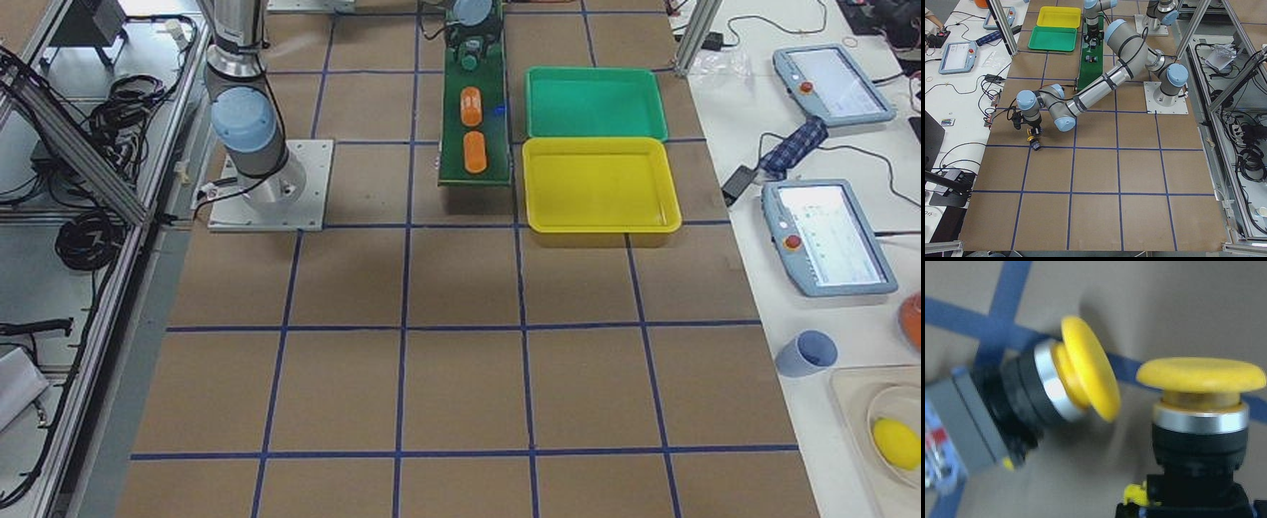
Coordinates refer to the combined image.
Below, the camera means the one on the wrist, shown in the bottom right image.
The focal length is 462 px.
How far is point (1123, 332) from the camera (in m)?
0.178
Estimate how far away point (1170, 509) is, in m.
0.133
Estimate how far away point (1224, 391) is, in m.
0.128
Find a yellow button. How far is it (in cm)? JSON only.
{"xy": [1201, 376], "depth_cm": 12.7}
